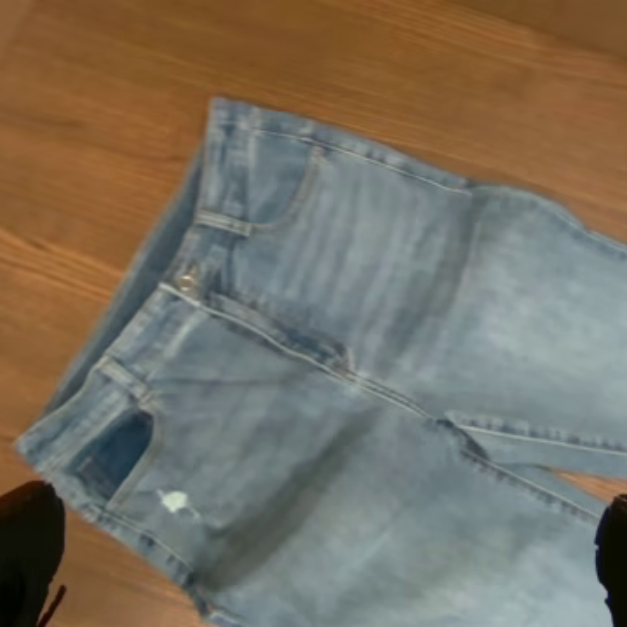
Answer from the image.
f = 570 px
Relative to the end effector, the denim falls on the right.
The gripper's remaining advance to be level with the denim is 37.2 centimeters.
